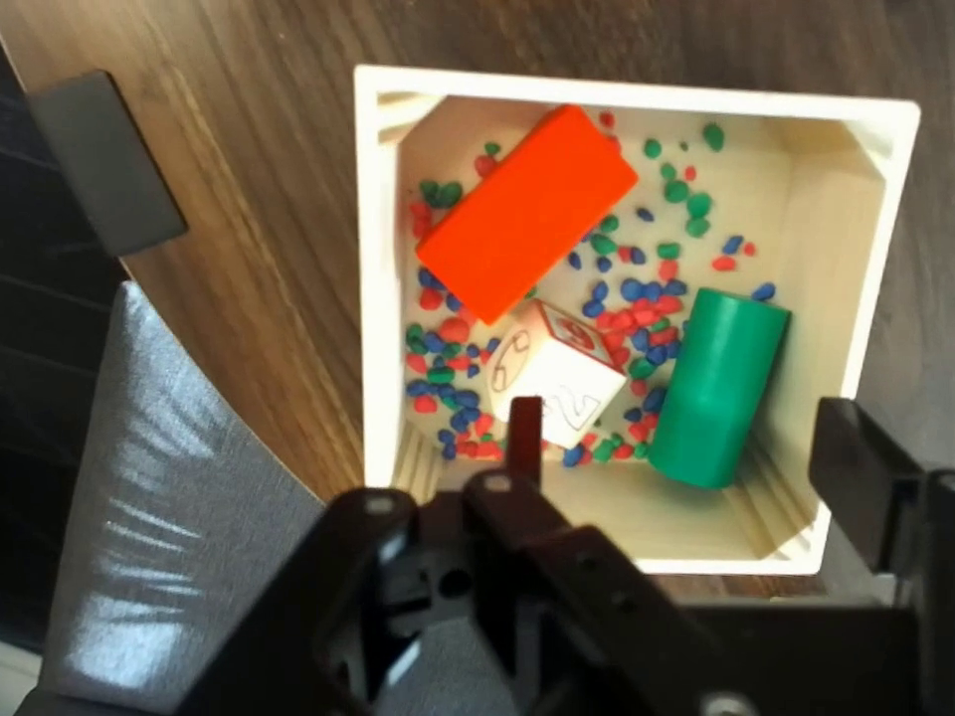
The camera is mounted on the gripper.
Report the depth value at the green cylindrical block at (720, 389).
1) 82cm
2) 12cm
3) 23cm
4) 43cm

3)

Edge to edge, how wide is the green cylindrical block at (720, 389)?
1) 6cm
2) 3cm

2)

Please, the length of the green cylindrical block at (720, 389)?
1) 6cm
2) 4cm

1)

